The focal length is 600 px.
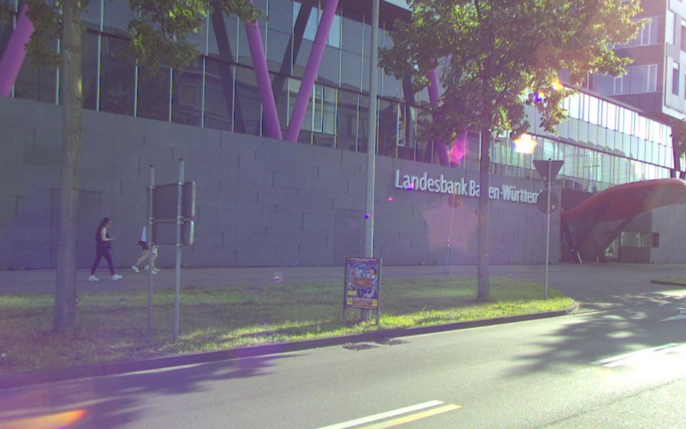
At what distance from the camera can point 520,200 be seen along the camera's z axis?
35104 mm

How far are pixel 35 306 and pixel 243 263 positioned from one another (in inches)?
470

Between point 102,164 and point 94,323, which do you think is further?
point 102,164

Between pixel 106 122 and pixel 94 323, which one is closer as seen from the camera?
pixel 94 323

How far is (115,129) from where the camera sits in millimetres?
19183

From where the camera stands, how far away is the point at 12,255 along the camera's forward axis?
17.0 meters

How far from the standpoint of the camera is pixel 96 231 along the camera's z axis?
15392 mm

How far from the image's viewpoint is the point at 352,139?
28.3 meters

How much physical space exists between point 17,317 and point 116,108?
1305cm

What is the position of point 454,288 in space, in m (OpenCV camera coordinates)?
(3.26, 2.10, 17.61)

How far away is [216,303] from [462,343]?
5359 mm

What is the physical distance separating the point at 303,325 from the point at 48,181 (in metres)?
12.0

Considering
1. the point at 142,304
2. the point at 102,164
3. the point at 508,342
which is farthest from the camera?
the point at 102,164

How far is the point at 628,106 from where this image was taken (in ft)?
155

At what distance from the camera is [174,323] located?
9.62 meters

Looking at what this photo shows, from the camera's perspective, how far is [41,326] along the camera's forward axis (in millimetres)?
8462

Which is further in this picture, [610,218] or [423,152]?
[610,218]

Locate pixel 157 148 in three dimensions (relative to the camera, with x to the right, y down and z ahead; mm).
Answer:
(-6341, -2164, 20141)

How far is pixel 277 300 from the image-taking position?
13.0 m

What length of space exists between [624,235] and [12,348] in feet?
161

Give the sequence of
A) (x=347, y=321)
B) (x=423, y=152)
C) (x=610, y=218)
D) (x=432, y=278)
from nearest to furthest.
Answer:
(x=347, y=321), (x=432, y=278), (x=423, y=152), (x=610, y=218)

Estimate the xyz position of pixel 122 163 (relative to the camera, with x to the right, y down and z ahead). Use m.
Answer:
(-7.27, -1.61, 19.32)

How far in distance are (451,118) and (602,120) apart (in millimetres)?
33809
